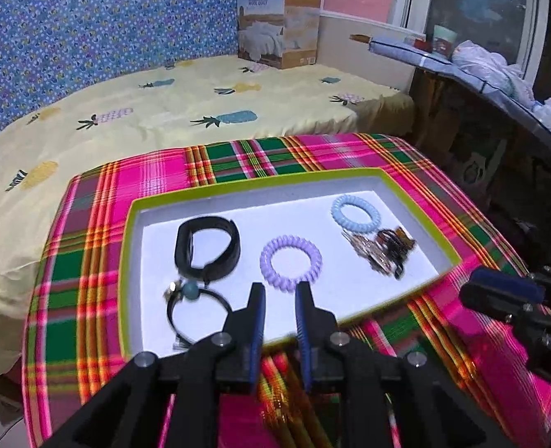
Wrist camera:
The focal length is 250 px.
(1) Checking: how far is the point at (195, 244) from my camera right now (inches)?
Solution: Estimated at 9 inches.
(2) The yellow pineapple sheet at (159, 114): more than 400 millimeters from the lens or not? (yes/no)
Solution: yes
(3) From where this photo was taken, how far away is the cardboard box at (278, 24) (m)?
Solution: Close to 1.00 meters.
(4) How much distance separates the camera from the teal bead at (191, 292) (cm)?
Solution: The camera is 18 centimeters from the teal bead at (191, 292).
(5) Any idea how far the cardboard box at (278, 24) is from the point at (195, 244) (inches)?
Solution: About 51 inches apart.
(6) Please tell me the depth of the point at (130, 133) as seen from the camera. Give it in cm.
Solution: I'd estimate 53 centimeters.
